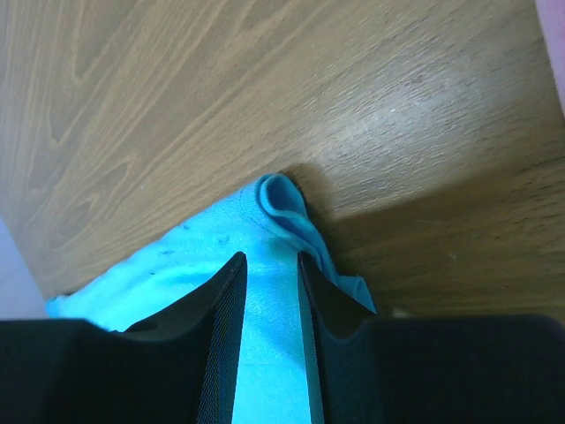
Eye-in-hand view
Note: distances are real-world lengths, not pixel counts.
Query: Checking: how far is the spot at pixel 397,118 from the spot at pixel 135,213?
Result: 8.3 in
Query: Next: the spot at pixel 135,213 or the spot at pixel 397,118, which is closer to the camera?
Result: the spot at pixel 397,118
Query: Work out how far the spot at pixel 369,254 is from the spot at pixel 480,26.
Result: 3.1 in
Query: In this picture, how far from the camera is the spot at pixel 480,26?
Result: 3.3 in
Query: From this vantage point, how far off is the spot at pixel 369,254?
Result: 5.1 in
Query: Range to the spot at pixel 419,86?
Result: 3.8 in
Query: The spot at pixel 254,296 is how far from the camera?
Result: 7.2 in
